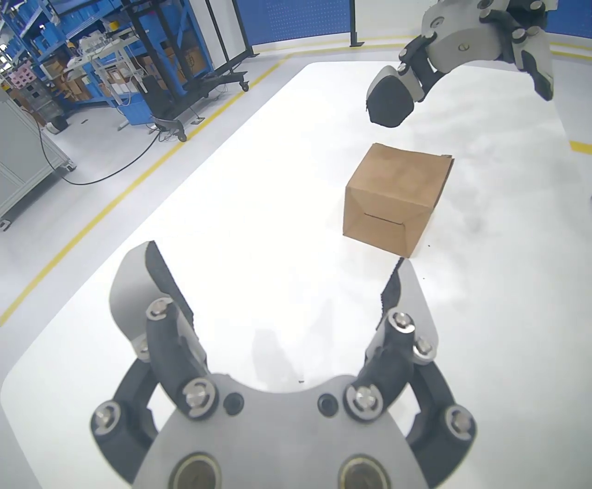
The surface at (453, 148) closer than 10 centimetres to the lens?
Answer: No.
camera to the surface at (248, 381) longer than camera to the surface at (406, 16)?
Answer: No.
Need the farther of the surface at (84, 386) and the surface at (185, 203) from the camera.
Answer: The surface at (185, 203).
